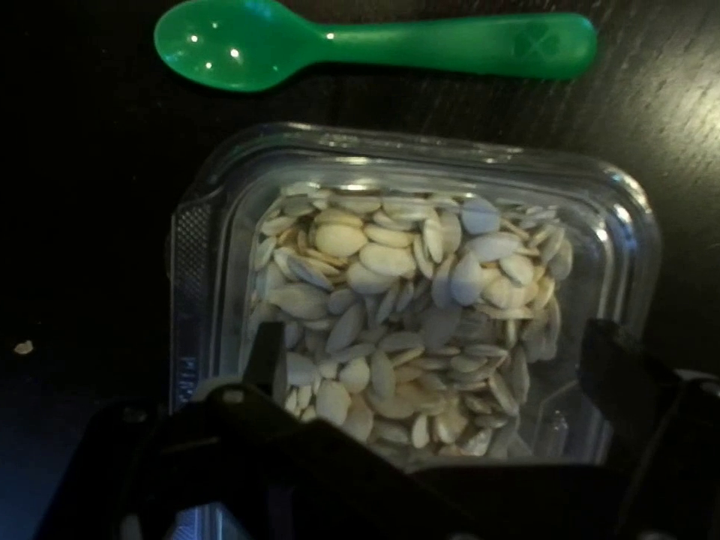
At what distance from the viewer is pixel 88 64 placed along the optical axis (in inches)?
8.09

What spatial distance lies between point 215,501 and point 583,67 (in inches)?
7.57

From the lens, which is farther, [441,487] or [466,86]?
[466,86]

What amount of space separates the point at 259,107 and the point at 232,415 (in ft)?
0.463

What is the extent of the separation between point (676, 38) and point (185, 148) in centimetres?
19.2

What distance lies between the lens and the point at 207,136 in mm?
216

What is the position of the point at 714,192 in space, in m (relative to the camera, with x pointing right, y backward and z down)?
(0.144, -0.233, -0.032)

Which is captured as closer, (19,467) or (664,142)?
(664,142)

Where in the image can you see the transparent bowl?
(419,172)

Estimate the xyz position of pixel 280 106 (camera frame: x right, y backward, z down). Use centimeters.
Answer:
(-3.1, -21.4, -6.4)

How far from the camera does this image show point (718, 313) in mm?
249

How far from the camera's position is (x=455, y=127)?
0.219 metres

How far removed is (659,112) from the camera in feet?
0.727

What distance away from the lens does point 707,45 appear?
21.5 cm

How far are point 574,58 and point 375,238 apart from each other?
0.101 meters

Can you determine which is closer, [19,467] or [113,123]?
[113,123]

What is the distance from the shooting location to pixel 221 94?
0.693ft

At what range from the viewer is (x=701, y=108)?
22.2 centimetres
